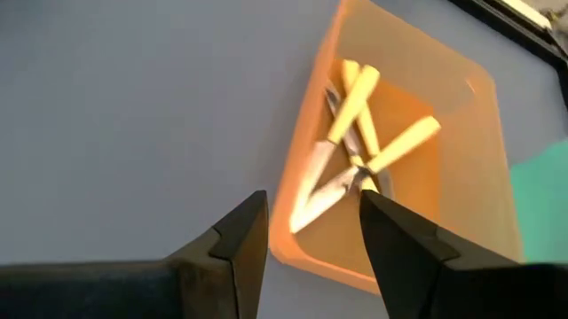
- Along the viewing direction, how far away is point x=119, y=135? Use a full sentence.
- The distance from the camera to point x=119, y=135 is 20.9 centimeters.
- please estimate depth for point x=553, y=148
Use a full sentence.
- The camera is separated from point x=553, y=148 by 31.3 centimeters.
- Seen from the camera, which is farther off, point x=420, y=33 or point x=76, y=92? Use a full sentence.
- Between point x=420, y=33 and point x=76, y=92, the one lying at greater depth is point x=420, y=33.
